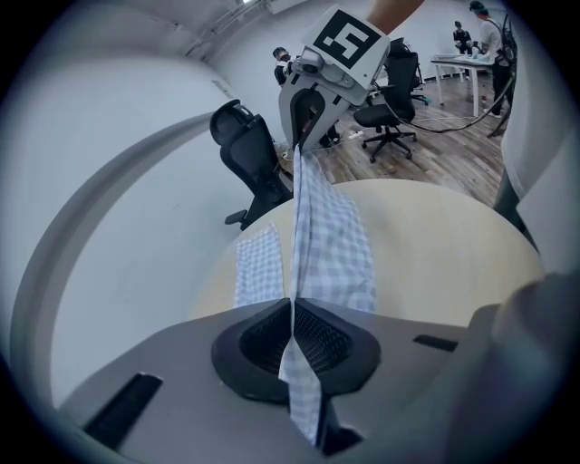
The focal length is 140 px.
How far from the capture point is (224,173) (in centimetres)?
135.2

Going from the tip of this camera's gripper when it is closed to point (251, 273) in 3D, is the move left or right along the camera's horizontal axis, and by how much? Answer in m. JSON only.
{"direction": "left", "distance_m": 0.112}

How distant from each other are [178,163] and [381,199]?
4.598 feet

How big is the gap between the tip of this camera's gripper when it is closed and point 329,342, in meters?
0.048

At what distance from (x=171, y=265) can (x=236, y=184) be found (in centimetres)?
110.3

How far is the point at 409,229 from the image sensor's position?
0.599 ft

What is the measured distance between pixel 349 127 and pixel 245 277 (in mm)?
2855

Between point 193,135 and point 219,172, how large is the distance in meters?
0.538

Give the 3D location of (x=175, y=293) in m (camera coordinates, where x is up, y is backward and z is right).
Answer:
(-0.357, -0.605, -0.666)

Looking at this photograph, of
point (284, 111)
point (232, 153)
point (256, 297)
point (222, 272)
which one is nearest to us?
point (284, 111)

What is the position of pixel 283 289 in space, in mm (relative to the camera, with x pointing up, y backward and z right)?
(-118, -262, -18)

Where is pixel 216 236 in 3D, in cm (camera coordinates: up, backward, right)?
(-4.1, -100.3, -59.8)

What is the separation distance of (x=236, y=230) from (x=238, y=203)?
0.331m

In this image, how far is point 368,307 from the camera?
159mm

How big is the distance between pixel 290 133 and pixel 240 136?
59.5cm

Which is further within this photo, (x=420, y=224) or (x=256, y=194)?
(x=256, y=194)

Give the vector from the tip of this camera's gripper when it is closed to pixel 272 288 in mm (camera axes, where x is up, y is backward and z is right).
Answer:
(-69, -166, -50)

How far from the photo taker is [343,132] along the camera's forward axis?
2015mm

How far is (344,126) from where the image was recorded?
212.5 cm

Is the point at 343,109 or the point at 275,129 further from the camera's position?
the point at 275,129

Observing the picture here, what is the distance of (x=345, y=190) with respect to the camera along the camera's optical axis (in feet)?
1.010

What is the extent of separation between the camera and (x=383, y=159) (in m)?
1.247

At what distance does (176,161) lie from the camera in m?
0.877

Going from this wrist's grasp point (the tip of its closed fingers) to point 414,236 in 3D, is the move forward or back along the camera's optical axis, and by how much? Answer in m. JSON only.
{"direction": "forward", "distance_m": 0.063}

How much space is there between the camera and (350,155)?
1.598 meters

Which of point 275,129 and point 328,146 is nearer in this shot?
point 328,146

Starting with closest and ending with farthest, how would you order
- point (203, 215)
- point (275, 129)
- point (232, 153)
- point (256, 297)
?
point (256, 297) → point (232, 153) → point (203, 215) → point (275, 129)
